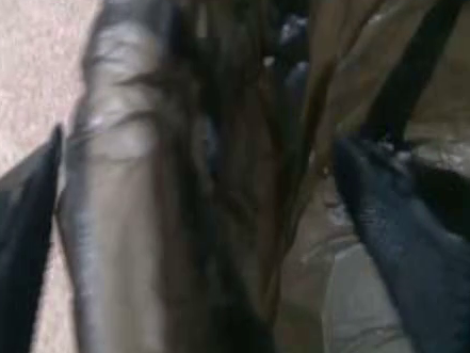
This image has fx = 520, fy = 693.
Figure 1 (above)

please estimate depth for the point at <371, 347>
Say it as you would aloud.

Thirty centimetres.

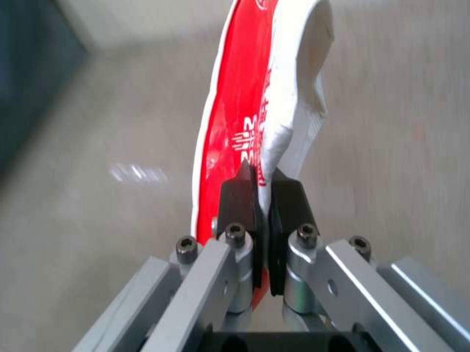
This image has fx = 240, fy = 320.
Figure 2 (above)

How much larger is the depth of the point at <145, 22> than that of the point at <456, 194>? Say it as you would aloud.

Forty-three centimetres.

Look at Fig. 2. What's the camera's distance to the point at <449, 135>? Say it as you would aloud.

Thirty-eight centimetres.

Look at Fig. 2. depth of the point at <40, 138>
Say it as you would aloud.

Sixty-nine centimetres.

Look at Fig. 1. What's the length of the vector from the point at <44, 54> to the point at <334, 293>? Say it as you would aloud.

Twenty-six centimetres.

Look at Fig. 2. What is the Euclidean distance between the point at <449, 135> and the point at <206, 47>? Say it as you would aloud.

Sixty-two centimetres.

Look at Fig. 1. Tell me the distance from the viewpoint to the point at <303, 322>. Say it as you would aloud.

Thirty centimetres.

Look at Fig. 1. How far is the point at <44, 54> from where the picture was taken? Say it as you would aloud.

Forty-one centimetres.

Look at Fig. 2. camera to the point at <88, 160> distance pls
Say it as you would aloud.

Sixty-five centimetres.

